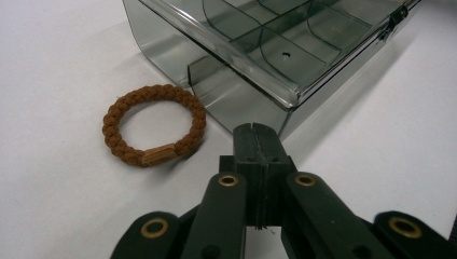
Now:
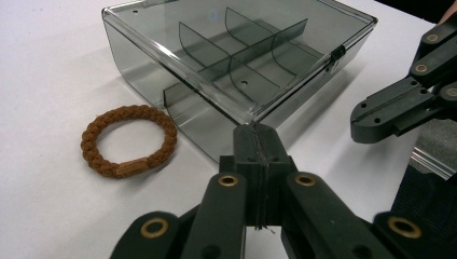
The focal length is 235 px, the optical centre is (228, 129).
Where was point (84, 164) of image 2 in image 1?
[107, 151]
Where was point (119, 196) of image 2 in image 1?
[146, 187]
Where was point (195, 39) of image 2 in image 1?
[221, 8]
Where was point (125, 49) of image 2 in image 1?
[145, 20]
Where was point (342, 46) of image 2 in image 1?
[403, 7]
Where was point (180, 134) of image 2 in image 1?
[208, 116]
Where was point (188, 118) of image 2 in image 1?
[215, 97]
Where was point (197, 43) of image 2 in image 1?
[224, 13]
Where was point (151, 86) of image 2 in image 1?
[174, 62]
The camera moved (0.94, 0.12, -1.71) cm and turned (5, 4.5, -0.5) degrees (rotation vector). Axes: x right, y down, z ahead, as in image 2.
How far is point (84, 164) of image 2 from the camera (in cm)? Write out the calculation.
Match in image 1: (107, 151)
Lens distortion: small
Corrected for the turn = (107, 151) rotated by (-5, -4.5, 0.5) degrees = (81, 172)
Parallax in y = 172 - 164 = 8 px, too small to triangulate
Depth by eye: about 13.0 cm
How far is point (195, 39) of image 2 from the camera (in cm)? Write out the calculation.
Match in image 1: (221, 8)
Lens distortion: small
Corrected for the turn = (221, 8) rotated by (-5, -4.5, 0.5) degrees = (204, 32)
Parallax in x = 204 - 195 = 9 px, too small to triangulate
Depth by eye: about 19.3 cm
